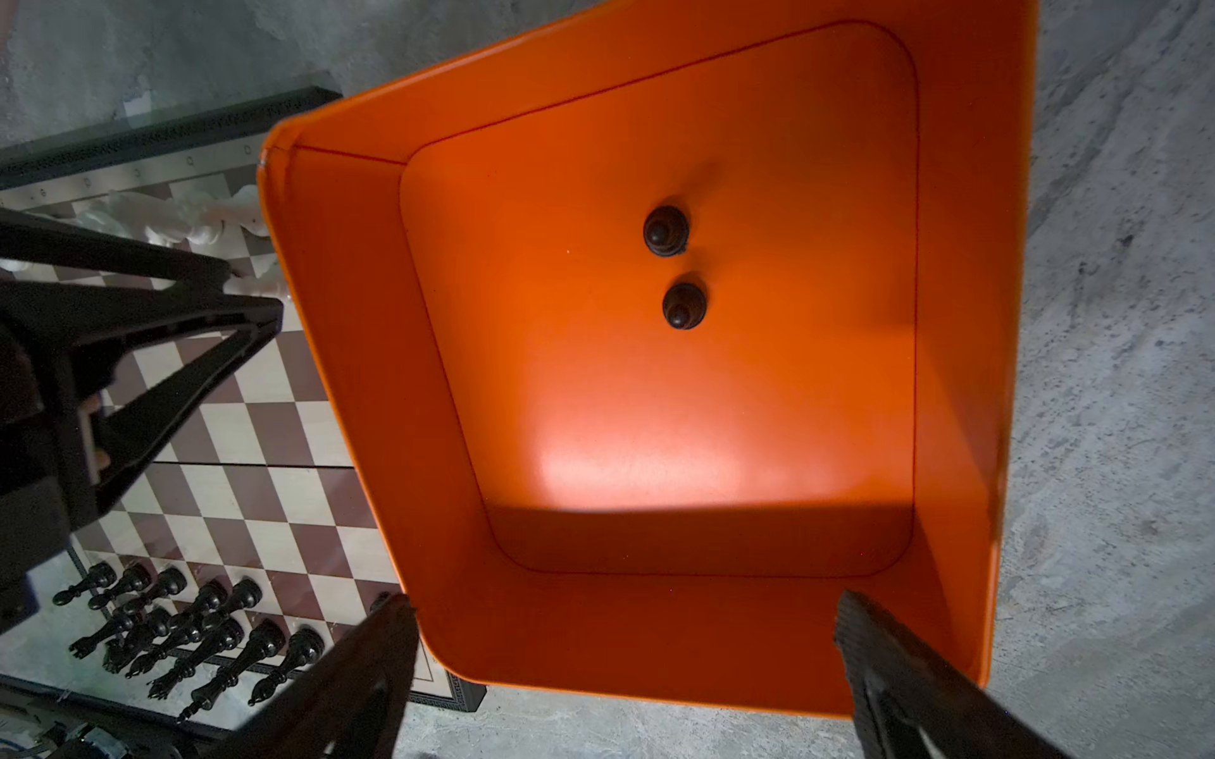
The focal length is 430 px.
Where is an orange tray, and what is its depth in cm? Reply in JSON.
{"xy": [367, 394], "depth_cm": 14.7}
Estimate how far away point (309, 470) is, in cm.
20.9
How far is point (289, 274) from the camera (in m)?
0.124
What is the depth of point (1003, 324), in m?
0.089
